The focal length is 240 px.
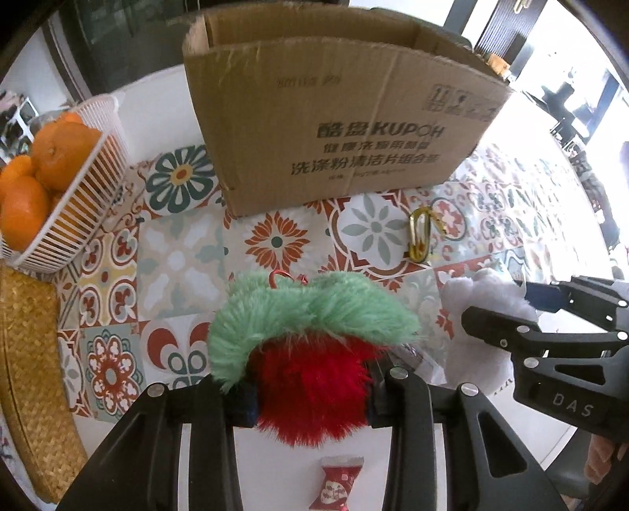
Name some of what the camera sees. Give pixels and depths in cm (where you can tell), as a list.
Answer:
- woven mat [32,374]
- open cardboard box [334,118]: 12.3 cm
- red candy [334,488]
- furry strawberry plush [315,354]: 7.4 cm
- white plush toy [477,361]: 12.0 cm

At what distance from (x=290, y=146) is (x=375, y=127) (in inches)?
2.26

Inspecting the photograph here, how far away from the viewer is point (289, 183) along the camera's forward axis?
178mm

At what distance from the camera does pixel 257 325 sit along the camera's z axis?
74 mm

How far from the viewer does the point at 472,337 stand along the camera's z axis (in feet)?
0.42

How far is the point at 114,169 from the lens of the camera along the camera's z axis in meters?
0.19

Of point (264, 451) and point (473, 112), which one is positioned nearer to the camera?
point (473, 112)

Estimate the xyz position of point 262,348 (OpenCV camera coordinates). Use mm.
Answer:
(-16, 27, 76)

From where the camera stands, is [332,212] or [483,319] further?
[332,212]

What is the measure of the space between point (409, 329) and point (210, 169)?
0.24 meters

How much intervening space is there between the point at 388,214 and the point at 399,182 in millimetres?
34

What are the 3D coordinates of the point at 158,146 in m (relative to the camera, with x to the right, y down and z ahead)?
(-0.194, -0.153, 0.233)

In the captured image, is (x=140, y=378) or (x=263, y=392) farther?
(x=140, y=378)

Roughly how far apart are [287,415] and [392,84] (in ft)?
0.54

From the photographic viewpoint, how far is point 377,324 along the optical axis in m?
0.08

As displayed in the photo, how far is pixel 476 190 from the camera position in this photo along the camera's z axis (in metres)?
0.26

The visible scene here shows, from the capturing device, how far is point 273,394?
7.1 centimetres

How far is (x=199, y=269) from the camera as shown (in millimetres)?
194
